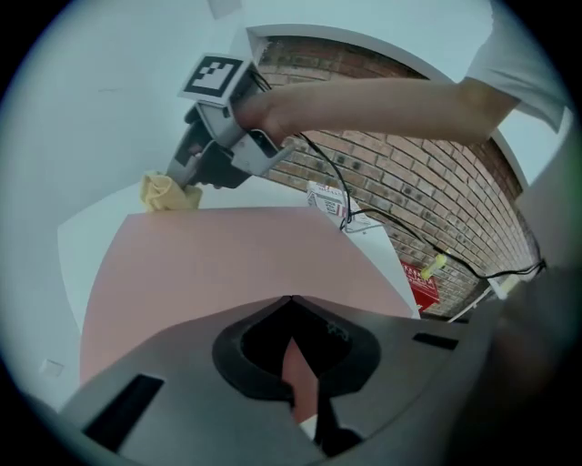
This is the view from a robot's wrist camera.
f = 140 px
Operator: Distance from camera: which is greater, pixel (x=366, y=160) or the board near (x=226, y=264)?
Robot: pixel (x=366, y=160)
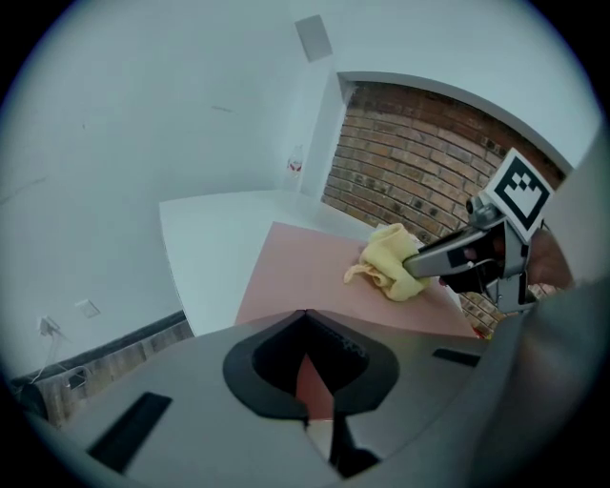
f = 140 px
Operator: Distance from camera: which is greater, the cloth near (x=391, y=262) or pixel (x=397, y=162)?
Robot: pixel (x=397, y=162)
